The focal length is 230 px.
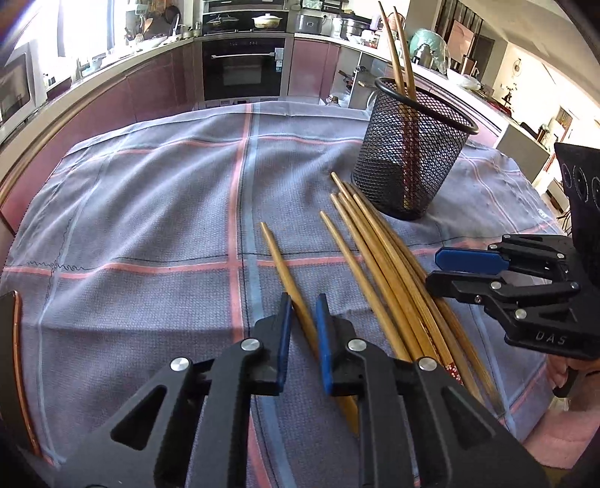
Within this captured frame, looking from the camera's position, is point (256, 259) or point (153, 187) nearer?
point (256, 259)

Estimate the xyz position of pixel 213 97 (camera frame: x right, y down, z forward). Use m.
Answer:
(-0.870, -1.424, 1.821)

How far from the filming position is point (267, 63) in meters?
1.661

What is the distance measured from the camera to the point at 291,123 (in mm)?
255

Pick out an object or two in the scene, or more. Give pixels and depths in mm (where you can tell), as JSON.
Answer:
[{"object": "black mesh holder", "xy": [409, 158]}, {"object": "oven", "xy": [244, 71], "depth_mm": 1689}]

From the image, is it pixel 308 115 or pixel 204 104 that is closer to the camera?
pixel 308 115

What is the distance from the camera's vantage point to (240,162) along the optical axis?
0.194 metres

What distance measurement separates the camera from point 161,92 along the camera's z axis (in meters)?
0.967

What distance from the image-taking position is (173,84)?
1.118m

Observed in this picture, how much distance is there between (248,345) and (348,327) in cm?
4.3

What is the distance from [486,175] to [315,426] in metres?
0.406

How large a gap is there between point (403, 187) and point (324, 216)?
0.220 feet

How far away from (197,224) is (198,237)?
0.036ft

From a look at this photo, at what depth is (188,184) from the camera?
17.0 cm

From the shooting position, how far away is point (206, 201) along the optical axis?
0.163 m

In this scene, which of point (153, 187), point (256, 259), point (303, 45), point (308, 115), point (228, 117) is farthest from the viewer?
point (303, 45)

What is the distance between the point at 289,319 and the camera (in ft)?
0.340

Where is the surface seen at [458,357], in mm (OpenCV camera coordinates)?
(96, 71, 104)
